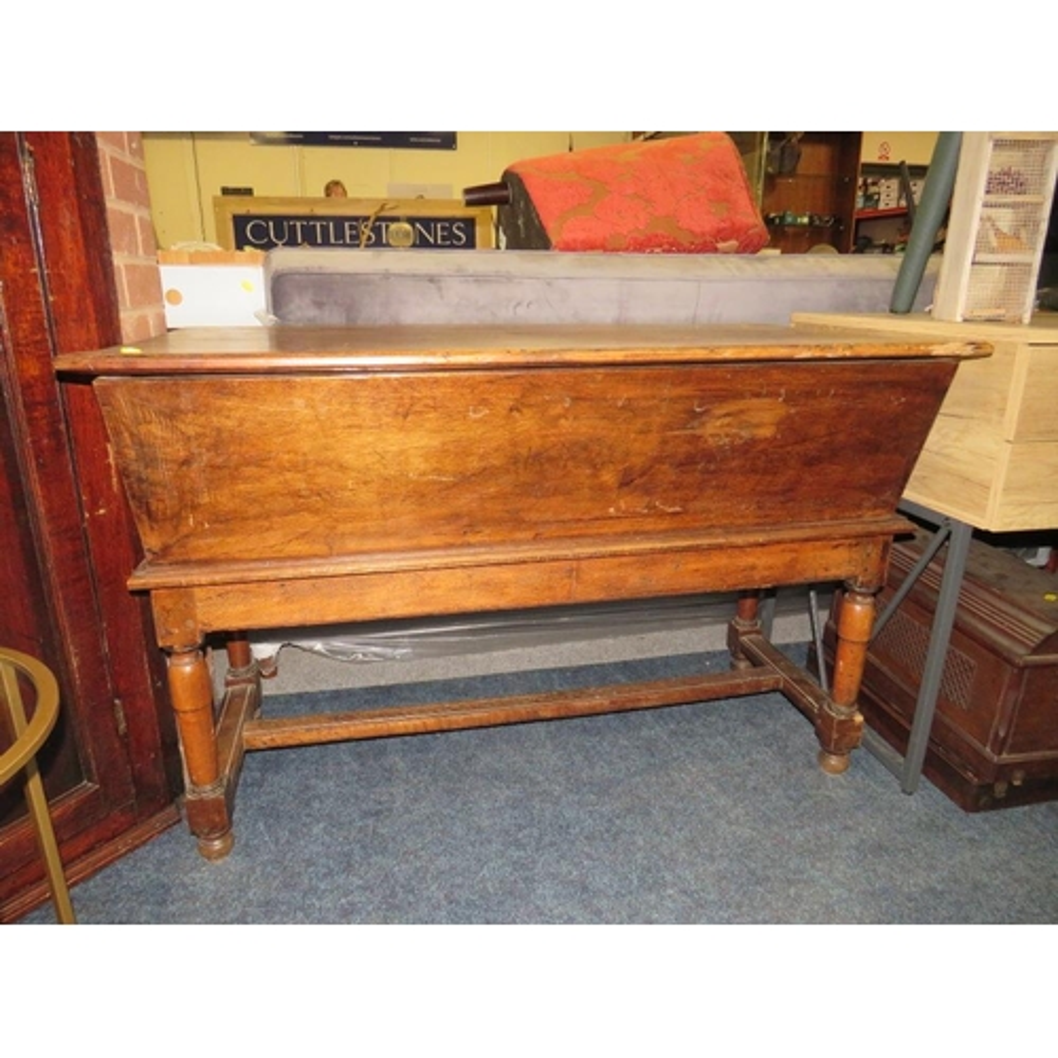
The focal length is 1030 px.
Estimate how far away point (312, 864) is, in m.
1.807
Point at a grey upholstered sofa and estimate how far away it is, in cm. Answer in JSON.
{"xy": [576, 286], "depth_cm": 198.9}
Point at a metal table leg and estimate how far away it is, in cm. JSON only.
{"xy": [934, 652], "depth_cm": 192.0}
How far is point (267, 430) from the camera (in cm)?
151.1
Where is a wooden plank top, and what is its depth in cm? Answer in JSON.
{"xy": [494, 350], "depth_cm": 150.4}
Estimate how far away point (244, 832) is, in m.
1.884
